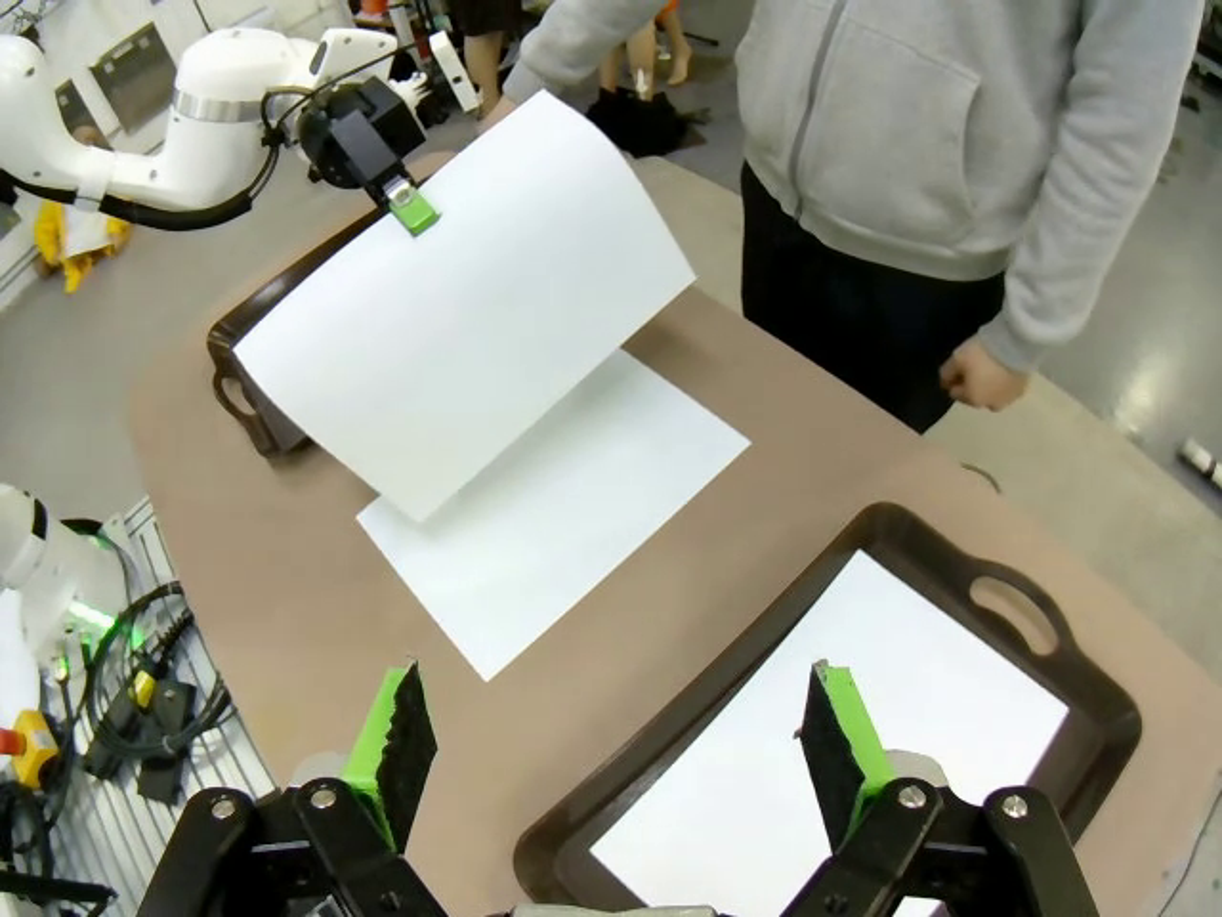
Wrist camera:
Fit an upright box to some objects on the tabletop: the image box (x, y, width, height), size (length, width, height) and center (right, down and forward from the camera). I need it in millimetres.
- brown plastic tray: [514, 504, 628, 407]; [413, 292, 26]; [171, 227, 400] mm

